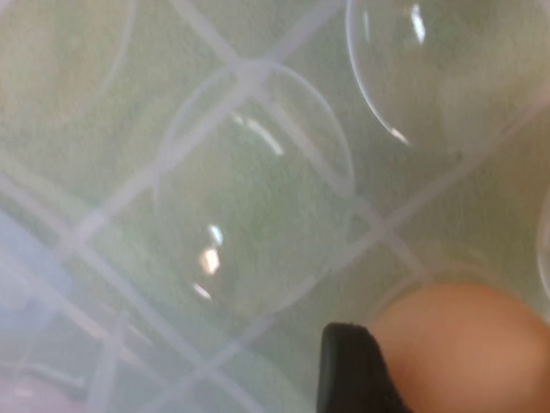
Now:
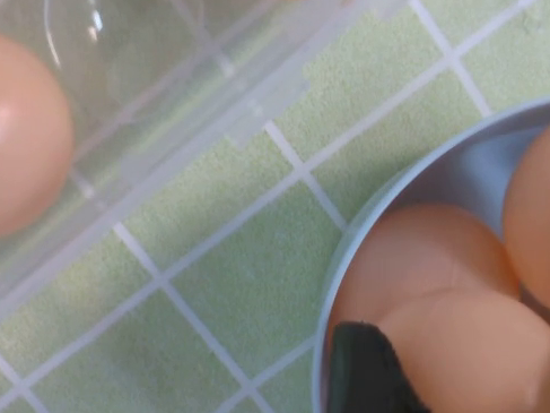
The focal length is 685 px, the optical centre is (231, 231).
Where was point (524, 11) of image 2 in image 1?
out of view
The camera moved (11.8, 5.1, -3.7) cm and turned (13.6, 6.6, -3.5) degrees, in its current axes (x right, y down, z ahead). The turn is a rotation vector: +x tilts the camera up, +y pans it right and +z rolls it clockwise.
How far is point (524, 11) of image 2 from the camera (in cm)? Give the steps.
Same point in image 1: out of view, so can't triangulate
Depth ~ 18.7 cm
